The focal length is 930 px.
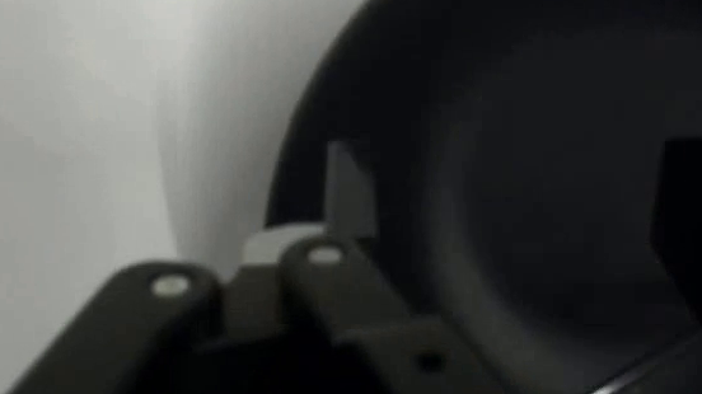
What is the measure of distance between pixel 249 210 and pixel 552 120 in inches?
3.38

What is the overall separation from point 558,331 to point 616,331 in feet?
0.054

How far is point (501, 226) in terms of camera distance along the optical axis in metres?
0.258

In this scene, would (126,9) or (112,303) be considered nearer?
(112,303)

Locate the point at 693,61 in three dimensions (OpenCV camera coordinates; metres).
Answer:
(0.092, -0.036, 0.246)

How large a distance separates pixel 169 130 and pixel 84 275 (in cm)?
4.5

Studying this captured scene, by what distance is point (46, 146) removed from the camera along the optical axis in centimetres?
24.5

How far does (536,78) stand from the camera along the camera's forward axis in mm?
248

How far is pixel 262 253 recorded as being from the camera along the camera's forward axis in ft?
0.418

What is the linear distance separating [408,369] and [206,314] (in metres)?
0.031

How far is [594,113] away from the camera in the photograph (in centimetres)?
25.1

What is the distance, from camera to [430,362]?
93 millimetres

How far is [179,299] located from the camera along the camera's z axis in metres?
0.111

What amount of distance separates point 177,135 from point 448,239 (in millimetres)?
78

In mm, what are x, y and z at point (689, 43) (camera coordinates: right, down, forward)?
(90, -41, 245)

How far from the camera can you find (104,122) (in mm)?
245

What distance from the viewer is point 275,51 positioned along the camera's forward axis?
24.7cm

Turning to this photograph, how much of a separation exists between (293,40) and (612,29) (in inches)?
3.32

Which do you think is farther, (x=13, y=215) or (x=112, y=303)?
(x=13, y=215)

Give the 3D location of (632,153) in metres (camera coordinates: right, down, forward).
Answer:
(0.077, -0.012, 0.253)
